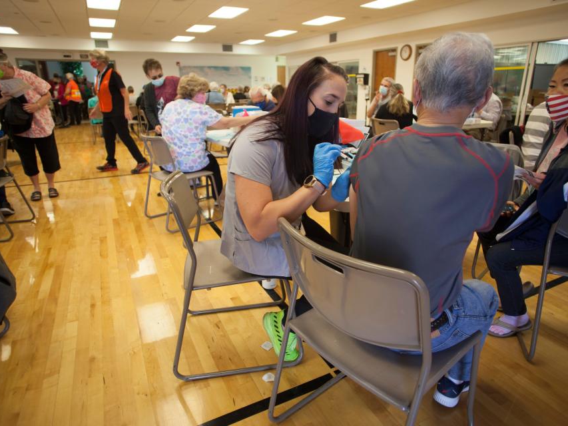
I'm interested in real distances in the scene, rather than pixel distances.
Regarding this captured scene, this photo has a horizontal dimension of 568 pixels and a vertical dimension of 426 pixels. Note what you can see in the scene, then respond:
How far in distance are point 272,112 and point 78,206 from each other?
3.23m

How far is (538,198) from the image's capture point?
141 centimetres

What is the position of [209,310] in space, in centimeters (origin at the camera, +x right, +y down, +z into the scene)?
(-41, 53, 195)

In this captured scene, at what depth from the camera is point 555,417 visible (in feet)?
4.24

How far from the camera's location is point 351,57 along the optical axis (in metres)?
11.1

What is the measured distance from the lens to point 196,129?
2.96 meters

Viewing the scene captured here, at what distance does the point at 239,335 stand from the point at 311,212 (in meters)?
1.98

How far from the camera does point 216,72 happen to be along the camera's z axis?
586 inches

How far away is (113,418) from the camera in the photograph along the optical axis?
1.34m

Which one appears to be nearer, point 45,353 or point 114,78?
point 45,353

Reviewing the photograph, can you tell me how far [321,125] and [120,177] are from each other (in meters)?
4.31

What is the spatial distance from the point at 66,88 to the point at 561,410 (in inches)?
492

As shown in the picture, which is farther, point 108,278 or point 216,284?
point 108,278

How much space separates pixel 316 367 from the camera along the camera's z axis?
1.57 m

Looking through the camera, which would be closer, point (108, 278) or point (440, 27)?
point (108, 278)

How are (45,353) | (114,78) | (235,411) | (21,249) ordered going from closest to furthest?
(235,411) → (45,353) → (21,249) → (114,78)

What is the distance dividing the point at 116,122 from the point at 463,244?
4.94 m

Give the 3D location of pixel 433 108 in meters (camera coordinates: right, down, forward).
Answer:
(0.36, -0.25, 0.86)

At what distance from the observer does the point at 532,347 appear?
5.05 feet

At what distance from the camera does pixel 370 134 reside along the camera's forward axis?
327cm

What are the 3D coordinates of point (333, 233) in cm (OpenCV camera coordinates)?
(33, 14, 237)

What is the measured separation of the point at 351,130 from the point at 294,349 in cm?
145

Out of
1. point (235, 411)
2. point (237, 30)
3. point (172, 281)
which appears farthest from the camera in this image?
point (237, 30)
